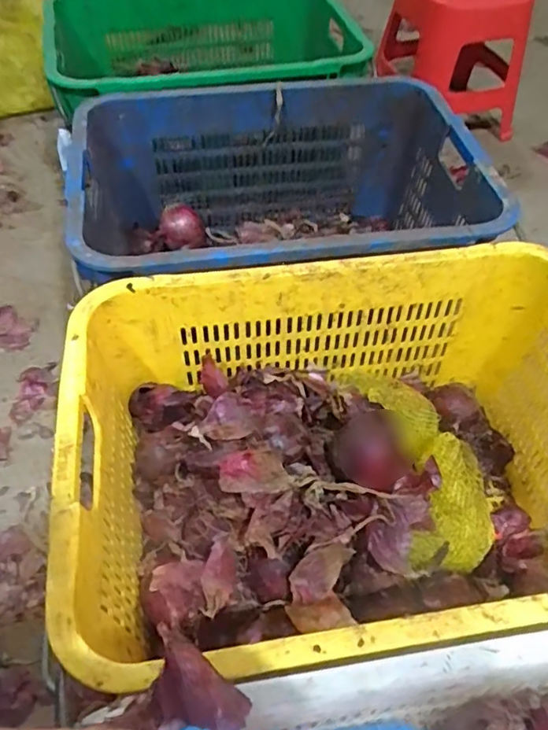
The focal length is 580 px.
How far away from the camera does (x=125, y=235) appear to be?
3.782 ft

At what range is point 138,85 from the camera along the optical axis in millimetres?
973

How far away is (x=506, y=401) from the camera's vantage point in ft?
2.795

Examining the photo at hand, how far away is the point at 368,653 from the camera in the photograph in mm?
450

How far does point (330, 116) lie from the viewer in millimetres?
1054

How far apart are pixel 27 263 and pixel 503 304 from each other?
35.28 inches

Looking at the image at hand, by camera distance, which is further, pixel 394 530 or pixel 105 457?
pixel 394 530

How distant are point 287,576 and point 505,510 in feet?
1.110

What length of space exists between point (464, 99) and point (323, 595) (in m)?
1.238

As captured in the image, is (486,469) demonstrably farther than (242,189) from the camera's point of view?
No

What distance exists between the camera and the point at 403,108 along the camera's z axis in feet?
3.417

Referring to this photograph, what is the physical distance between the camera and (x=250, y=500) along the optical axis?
666mm

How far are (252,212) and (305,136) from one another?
0.651 feet

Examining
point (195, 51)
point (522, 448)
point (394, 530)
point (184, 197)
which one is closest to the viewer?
point (394, 530)

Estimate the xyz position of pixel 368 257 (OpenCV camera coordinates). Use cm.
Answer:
(11.8, -13.4, 72.6)

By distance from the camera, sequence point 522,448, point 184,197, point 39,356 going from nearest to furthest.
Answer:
point 522,448
point 39,356
point 184,197

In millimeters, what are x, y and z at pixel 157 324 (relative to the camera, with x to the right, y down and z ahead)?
(-147, -51, 734)

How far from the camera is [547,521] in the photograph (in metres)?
0.771

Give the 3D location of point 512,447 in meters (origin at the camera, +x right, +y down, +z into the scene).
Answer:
(0.347, 0.121, 0.847)

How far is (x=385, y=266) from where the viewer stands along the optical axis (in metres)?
0.726

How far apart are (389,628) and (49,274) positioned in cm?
94.8

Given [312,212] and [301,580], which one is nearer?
[301,580]

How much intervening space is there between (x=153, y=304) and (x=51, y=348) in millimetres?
384
